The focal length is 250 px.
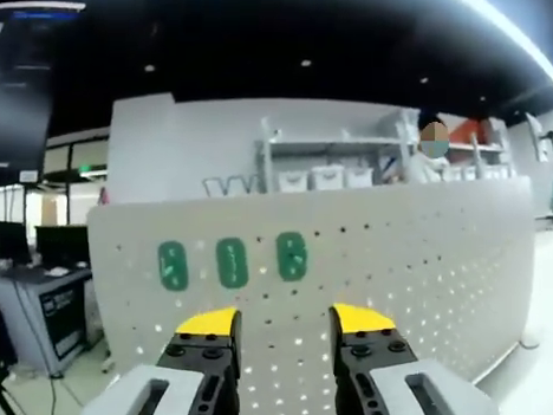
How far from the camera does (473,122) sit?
3.419 metres

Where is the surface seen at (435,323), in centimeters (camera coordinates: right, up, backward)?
(19.6, -14.9, -24.4)

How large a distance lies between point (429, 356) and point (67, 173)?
4354 millimetres

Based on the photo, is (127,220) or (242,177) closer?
(127,220)

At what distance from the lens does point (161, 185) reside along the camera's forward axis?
246.9 cm

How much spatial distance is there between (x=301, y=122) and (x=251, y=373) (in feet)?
9.731

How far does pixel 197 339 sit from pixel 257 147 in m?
2.811

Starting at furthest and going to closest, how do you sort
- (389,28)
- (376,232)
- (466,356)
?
(389,28), (466,356), (376,232)

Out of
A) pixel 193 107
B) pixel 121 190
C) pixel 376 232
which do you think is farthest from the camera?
pixel 193 107

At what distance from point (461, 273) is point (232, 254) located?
285 mm

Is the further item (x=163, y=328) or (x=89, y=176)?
(x=89, y=176)

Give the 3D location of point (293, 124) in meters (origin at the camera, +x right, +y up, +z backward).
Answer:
(0.203, 0.987, -2.890)

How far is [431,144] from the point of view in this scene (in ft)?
4.687

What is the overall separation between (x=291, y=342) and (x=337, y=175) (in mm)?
2093

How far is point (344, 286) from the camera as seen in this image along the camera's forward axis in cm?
22.5

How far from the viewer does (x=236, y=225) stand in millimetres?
212

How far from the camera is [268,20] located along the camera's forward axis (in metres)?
1.726

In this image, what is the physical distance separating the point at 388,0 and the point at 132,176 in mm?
3058

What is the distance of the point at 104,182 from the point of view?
296.6cm

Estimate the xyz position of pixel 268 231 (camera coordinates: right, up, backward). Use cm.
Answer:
(-0.7, -2.0, -21.6)

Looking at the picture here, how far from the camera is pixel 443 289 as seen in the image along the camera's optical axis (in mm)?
248

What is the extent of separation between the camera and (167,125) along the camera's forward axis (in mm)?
2527

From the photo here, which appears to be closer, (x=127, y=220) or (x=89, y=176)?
(x=127, y=220)
